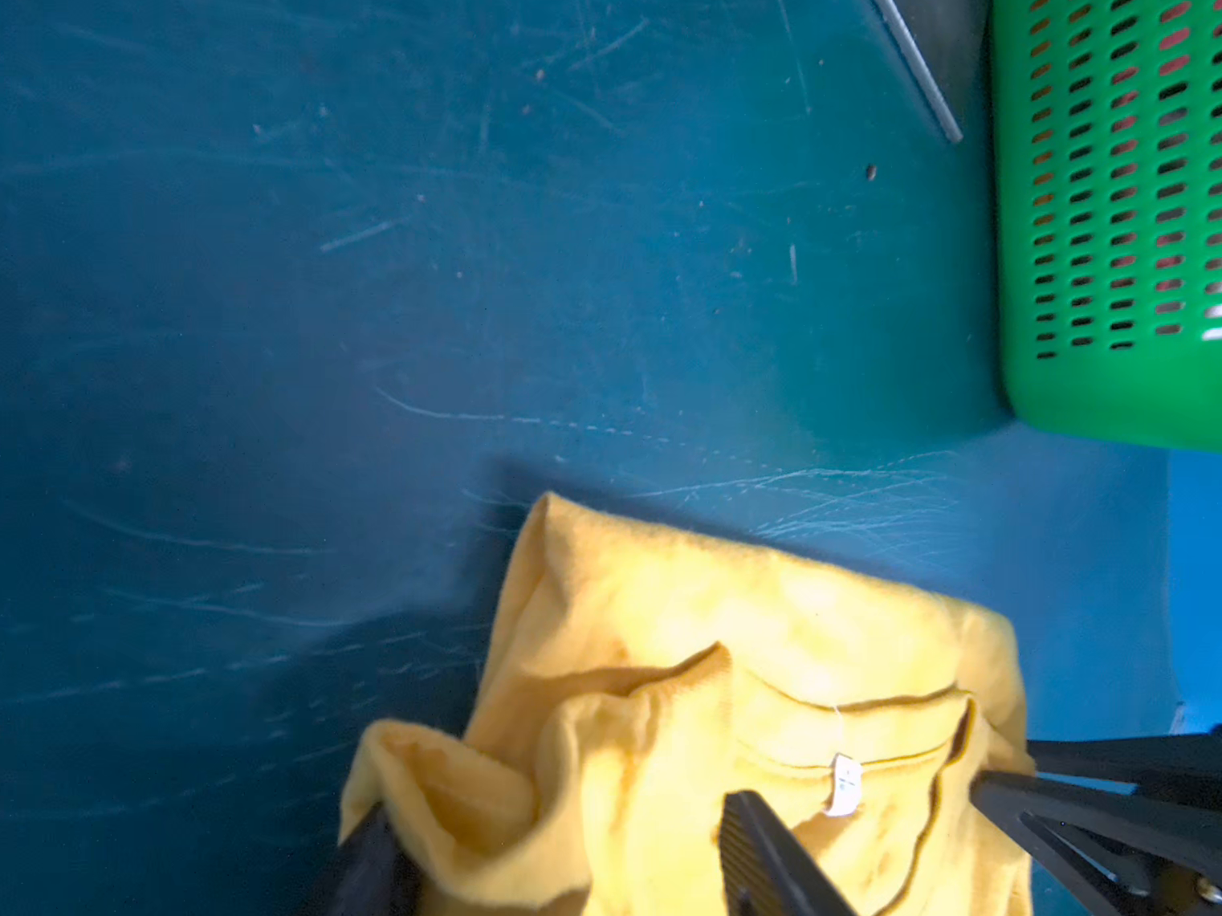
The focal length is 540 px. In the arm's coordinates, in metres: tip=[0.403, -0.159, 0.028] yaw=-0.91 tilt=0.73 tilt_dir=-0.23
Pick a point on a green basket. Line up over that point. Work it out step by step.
Green basket: pixel (1173, 136)
Going straight down, the gripper lands at: (574, 787)
Offset right in the picture ~ 0.207 m
Offset up in the picture ~ 0.153 m
Picture right, in the arm's axes = (cos(yaw), sin(yaw)) = (cos(-0.91), sin(-0.91)) = (0.614, -0.790)
Picture up, in the arm's axes = (-sin(yaw), cos(yaw)) = (0.790, 0.614)
Move = offset right * picture right + offset up * picture up = 0.207 * (0.614, -0.790) + 0.153 * (0.790, 0.614) = (0.248, -0.070) m
New position = tip + move = (0.403, -0.159) + (0.248, -0.070) = (0.651, -0.229) m
Length of the move = sqrt(0.248**2 + (-0.070)**2) = 0.258 m
Lined up before the move (within 0.02 m)? 0.258 >= 0.02, so no
